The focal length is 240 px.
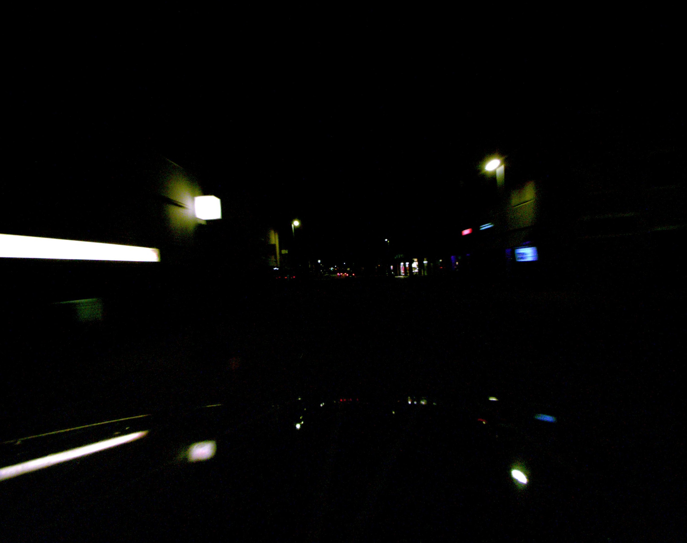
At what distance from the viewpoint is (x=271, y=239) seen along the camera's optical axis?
19.7m

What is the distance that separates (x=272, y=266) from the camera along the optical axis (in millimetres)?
19553

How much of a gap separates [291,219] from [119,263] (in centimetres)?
2577

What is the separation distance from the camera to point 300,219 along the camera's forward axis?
4647 cm

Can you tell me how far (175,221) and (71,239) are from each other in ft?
23.7

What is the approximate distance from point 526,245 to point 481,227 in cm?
380

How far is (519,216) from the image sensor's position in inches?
486

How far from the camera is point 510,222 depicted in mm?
12992

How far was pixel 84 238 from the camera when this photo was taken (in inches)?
82.8

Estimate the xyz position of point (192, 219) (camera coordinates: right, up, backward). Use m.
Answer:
(-5.73, 2.07, -9.09)

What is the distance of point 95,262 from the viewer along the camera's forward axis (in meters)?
5.46

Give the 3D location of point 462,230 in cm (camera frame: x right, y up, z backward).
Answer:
(911, 342, -1875)

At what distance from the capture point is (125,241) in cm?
630

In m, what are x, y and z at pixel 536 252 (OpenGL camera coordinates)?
(8.97, 1.04, -11.31)

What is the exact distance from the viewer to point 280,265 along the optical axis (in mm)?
22796
